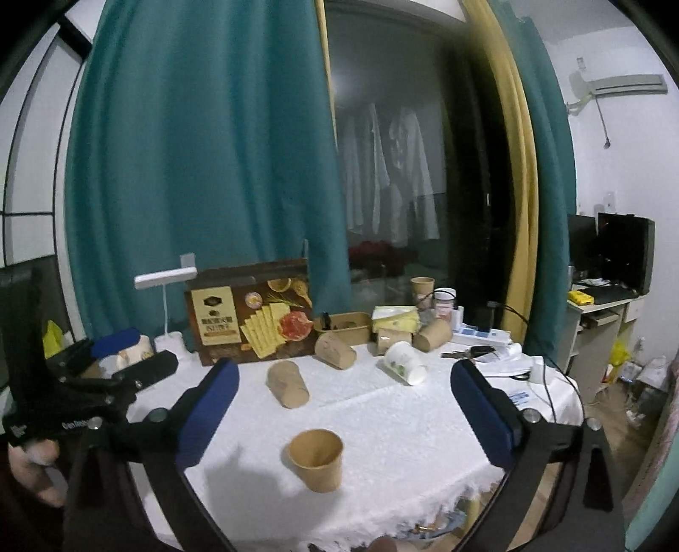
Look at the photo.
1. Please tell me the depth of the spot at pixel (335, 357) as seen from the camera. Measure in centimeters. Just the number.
59.4
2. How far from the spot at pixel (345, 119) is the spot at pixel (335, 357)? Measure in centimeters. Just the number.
111.1
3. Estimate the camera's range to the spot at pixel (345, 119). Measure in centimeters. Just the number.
110.5
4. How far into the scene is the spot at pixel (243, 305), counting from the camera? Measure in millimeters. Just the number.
615
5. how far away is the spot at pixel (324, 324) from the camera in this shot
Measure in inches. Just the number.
30.1
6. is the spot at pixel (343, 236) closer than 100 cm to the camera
Yes
